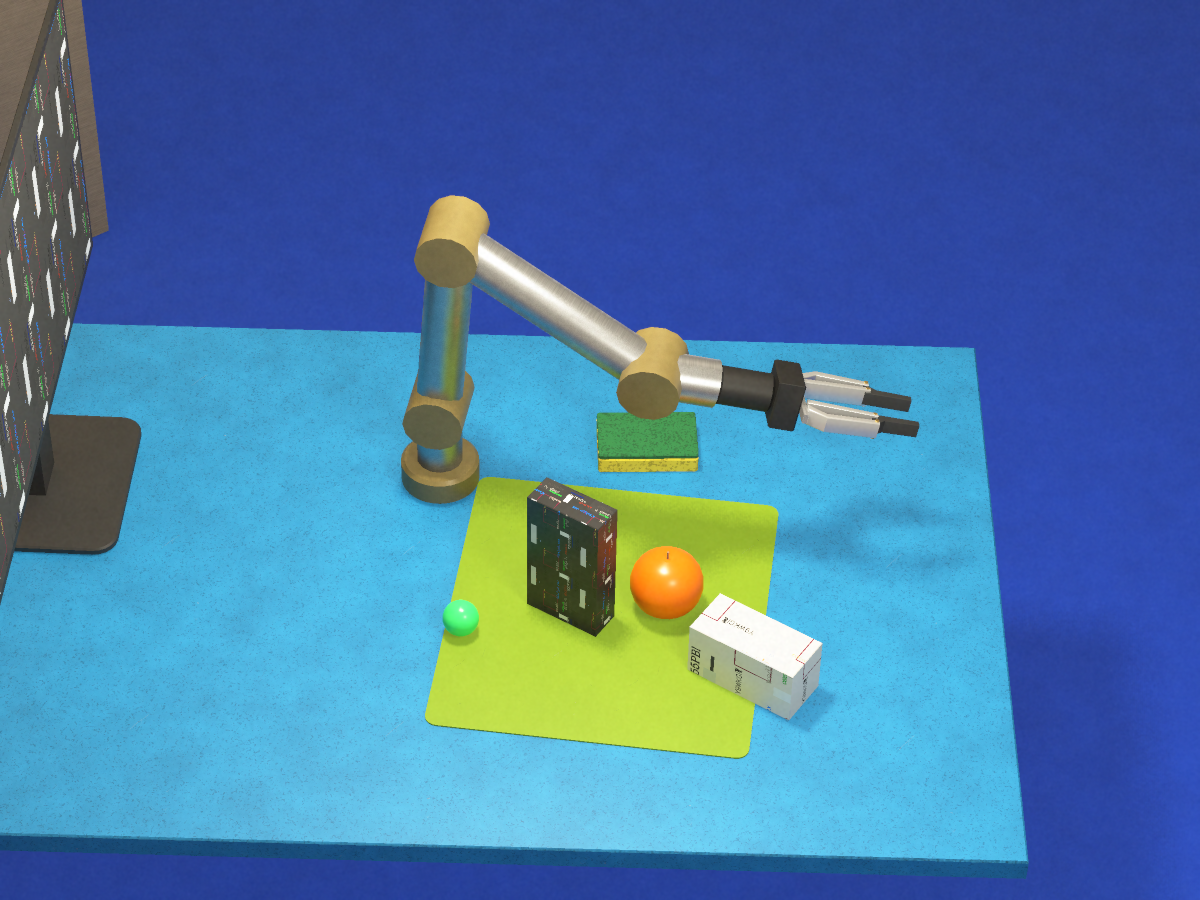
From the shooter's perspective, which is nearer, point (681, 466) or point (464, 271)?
point (464, 271)

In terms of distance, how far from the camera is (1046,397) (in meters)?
4.585

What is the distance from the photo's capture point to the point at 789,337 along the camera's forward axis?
467.5 centimetres

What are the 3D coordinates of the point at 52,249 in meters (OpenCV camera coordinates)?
(-0.607, -0.222, 3.386)

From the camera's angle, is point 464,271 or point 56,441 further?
point 56,441

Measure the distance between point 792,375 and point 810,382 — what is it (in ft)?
0.139

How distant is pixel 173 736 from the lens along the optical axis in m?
3.211

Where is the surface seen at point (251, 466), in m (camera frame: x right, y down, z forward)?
(-0.401, 0.019, 3.513)

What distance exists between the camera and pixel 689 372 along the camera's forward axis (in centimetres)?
325.3

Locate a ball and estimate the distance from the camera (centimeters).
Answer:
(460, 618), 329.4 centimeters

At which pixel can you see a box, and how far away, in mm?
[754,656], 3214 mm

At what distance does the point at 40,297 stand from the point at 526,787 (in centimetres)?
76.0

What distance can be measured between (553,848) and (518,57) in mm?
2341

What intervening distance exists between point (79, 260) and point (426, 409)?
47.7cm

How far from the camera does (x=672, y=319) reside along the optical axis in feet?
15.421

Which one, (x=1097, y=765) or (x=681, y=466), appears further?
(x=1097, y=765)

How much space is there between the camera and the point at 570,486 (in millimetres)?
3495

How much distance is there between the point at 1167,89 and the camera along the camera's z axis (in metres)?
5.156

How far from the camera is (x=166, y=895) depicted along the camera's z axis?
3869 millimetres
